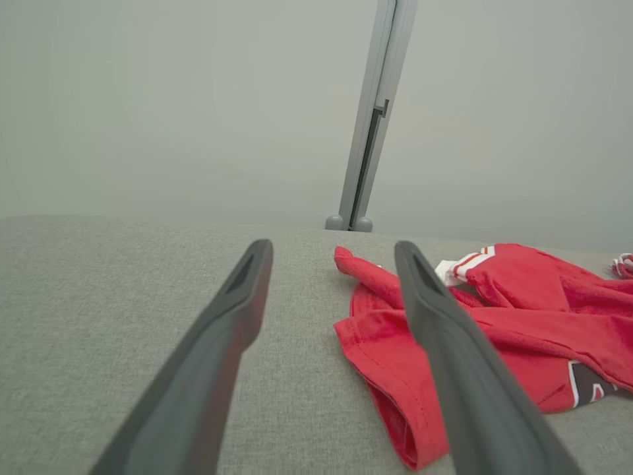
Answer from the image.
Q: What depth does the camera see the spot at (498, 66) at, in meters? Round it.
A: Roughly 0.58 m from the viewpoint.
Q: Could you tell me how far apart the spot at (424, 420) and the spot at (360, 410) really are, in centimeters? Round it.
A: Just about 4 cm.
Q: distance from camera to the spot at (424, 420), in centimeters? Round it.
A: It's 18 cm away.
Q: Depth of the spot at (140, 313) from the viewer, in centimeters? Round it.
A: 26 cm.
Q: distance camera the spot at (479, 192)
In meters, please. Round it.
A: 0.72 m.
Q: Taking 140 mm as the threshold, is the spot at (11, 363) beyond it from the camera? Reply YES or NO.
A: YES
